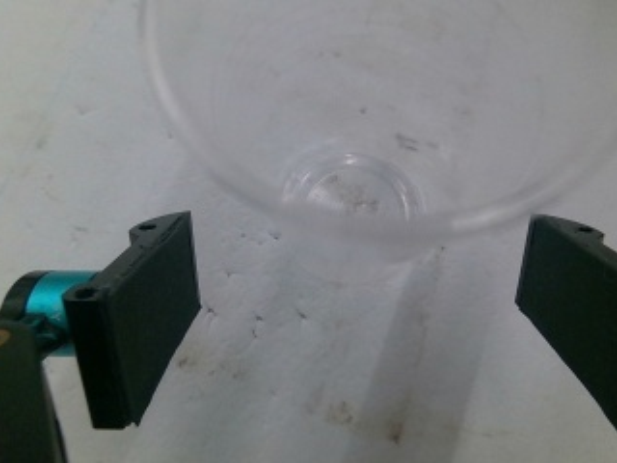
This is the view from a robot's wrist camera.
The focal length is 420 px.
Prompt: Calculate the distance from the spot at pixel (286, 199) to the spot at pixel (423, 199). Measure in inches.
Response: roughly 1.9 in

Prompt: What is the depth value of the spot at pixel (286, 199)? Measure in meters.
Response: roughly 0.151 m

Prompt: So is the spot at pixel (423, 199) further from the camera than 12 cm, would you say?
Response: yes

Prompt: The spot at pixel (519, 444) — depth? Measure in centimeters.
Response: roughly 12.4 cm

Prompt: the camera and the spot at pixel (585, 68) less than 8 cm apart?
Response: no

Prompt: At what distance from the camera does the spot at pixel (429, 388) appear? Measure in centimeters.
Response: roughly 13.0 cm

